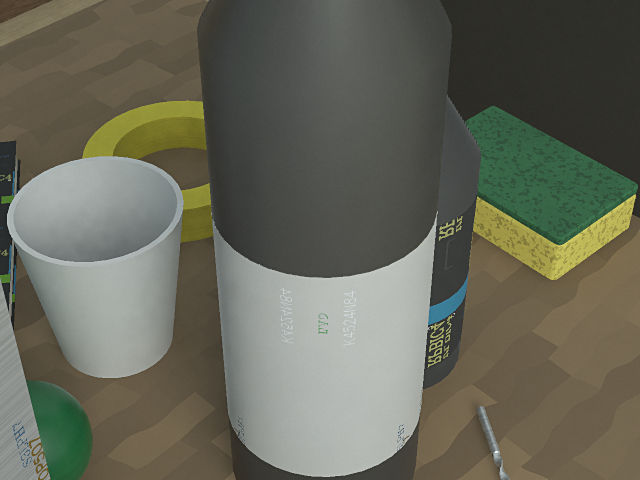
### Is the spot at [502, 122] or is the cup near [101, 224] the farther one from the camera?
spot at [502, 122]

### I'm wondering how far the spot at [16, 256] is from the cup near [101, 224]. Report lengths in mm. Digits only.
84

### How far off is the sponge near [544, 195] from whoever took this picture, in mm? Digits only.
644

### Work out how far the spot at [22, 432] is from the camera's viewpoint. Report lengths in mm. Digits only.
392

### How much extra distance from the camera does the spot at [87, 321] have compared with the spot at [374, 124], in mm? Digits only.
176

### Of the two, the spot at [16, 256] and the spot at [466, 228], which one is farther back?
spot at [16, 256]

